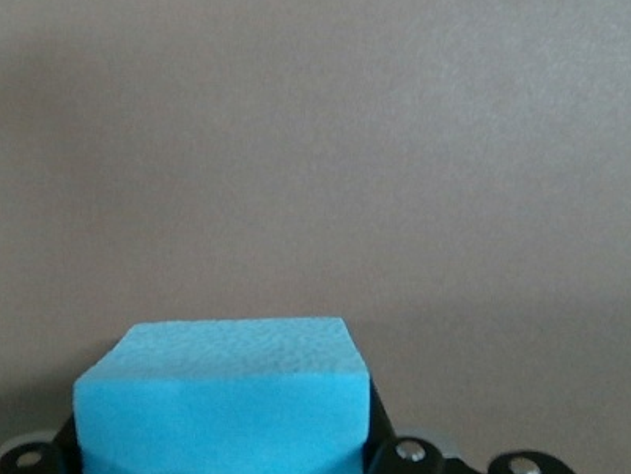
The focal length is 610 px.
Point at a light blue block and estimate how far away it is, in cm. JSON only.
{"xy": [221, 429], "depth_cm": 11.4}
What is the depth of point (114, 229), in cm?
21.0
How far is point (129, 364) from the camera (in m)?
0.12
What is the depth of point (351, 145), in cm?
21.0
